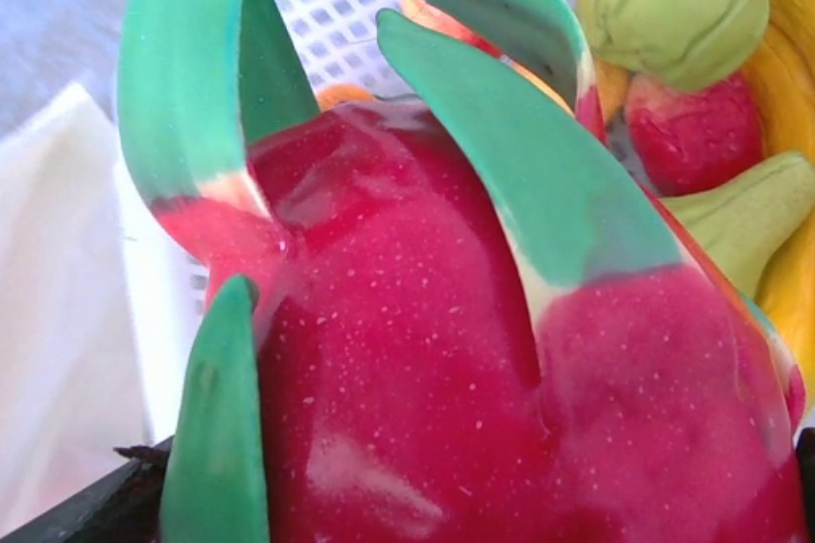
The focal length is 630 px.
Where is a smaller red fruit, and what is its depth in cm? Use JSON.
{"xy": [696, 139], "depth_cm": 24.8}
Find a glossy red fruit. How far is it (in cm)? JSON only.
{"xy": [453, 477], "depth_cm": 6.3}
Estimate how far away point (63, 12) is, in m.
0.433
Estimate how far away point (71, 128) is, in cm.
40.4
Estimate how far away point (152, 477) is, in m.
0.071
